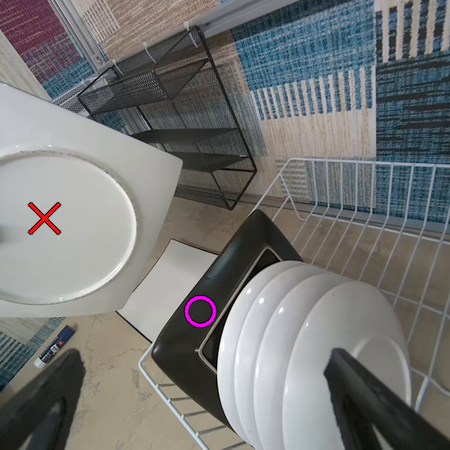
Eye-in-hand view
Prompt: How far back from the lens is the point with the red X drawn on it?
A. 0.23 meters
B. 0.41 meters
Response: A

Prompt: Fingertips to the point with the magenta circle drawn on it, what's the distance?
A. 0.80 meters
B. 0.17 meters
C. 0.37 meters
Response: B

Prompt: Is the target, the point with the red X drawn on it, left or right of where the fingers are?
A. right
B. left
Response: B

